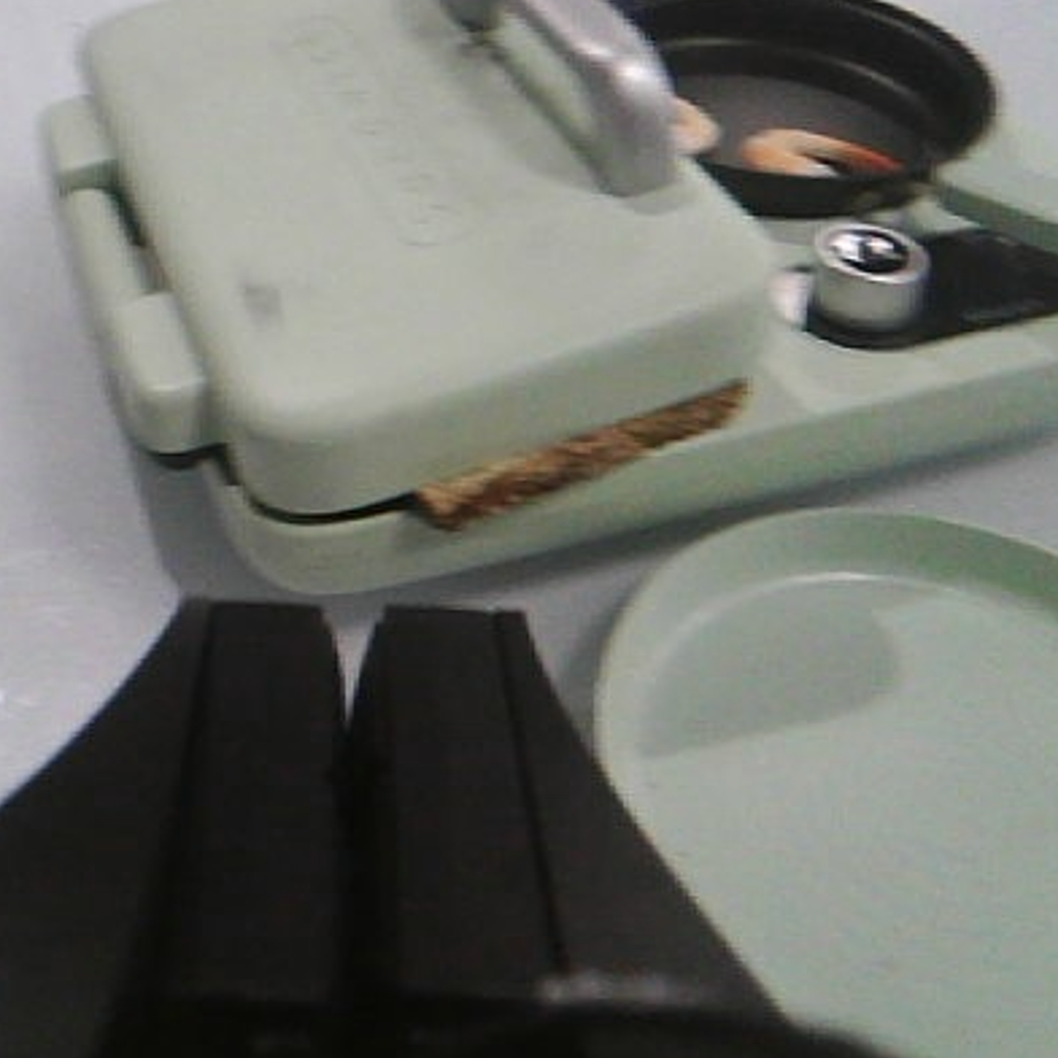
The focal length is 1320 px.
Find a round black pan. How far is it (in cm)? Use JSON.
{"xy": [770, 55], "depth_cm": 58.0}
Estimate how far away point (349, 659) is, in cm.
40.9
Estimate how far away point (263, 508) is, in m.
0.368
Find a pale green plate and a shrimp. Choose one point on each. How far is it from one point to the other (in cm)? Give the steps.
Pale green plate: pixel (913, 746), depth ≈ 37.0 cm
Shrimp: pixel (800, 152), depth ≈ 50.9 cm
Gap in the image plane ≈ 19.2 cm
Depth gap = 50.9 - 37.0 = 13.9 cm
Straight-line distance = √(gap in the image plane² + depth gap²) = √(19.2² + 13.9²) = 23.7 cm
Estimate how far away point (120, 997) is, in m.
0.065
